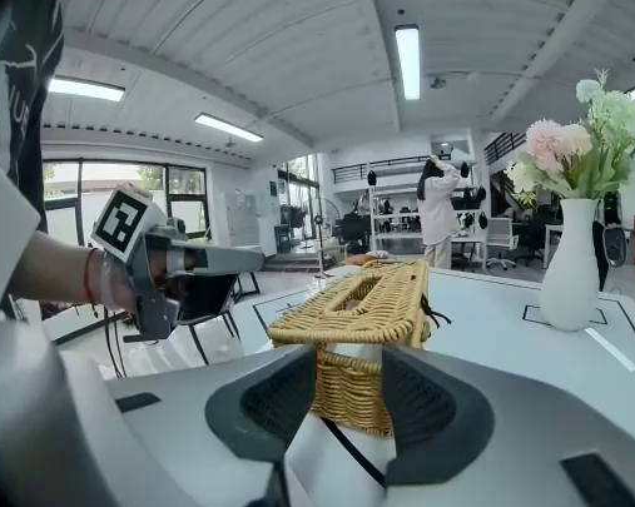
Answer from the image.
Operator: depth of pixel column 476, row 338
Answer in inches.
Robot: 8.6 inches
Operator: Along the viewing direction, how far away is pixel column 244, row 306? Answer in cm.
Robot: 48.9 centimetres
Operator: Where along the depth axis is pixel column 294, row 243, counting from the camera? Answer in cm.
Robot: 553.6 centimetres
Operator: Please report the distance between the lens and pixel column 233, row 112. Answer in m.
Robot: 2.491 metres
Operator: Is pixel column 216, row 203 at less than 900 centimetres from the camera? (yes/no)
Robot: Yes
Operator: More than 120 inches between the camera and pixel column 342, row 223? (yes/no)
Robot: Yes
